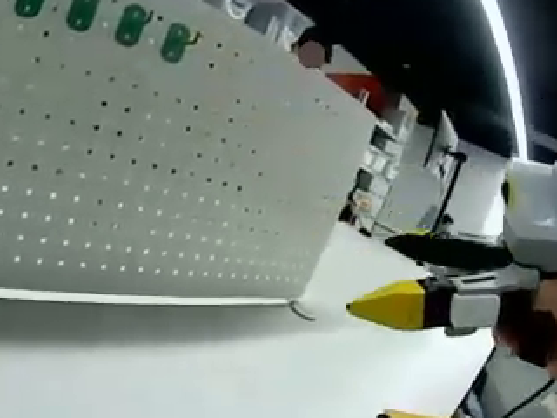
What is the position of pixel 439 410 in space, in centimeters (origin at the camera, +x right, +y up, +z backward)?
(28.5, -30.6, -49.8)

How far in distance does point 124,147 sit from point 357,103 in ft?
1.273

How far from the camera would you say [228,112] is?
42.7cm

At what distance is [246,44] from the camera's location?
40.8 centimetres

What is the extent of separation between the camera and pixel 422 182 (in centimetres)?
491.1

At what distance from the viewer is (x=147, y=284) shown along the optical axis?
44.0 centimetres

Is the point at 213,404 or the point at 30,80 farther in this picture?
the point at 213,404

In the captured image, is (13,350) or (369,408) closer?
(13,350)

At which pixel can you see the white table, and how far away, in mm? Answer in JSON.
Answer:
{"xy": [147, 396], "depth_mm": 290}

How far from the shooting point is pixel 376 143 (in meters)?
4.583

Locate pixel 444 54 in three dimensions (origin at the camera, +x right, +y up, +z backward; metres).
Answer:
(1.869, 1.640, -3.436)

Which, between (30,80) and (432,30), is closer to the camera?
(30,80)

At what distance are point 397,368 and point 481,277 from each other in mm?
432

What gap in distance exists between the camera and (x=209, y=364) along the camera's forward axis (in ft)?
1.257

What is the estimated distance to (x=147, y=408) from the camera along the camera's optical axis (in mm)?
276

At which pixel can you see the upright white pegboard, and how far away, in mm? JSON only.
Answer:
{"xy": [75, 152], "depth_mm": 321}

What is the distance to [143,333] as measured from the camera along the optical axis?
1.257ft

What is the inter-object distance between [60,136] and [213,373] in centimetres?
29.7

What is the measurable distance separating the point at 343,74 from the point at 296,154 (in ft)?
13.072
